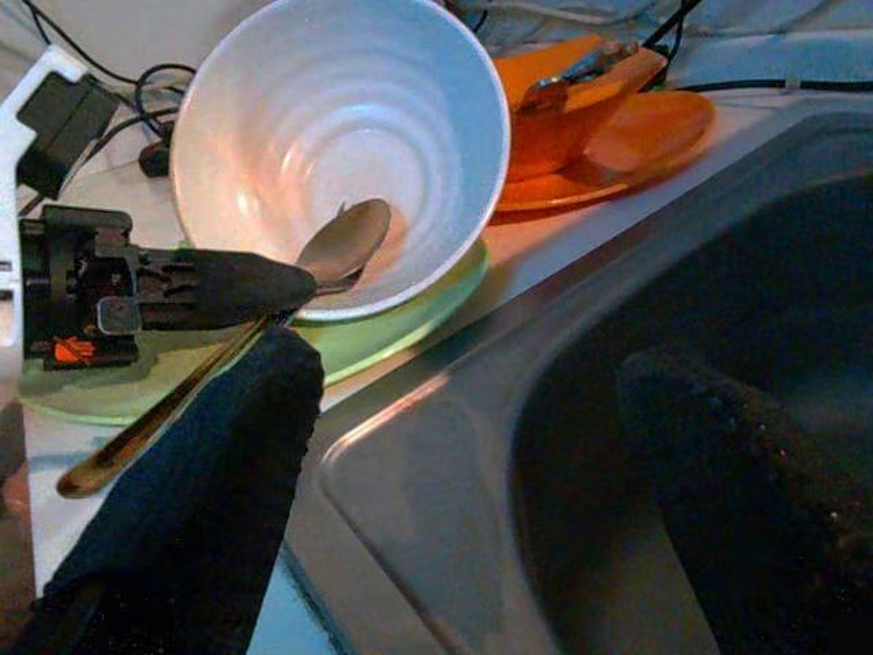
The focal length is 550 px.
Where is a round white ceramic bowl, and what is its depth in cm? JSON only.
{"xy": [329, 105], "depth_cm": 28.7}
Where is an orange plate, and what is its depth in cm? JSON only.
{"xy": [647, 142], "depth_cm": 34.5}
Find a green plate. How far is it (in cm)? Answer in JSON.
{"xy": [107, 396], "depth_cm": 22.4}
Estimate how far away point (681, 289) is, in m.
0.267
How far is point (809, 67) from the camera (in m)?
0.395
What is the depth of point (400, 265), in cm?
25.6
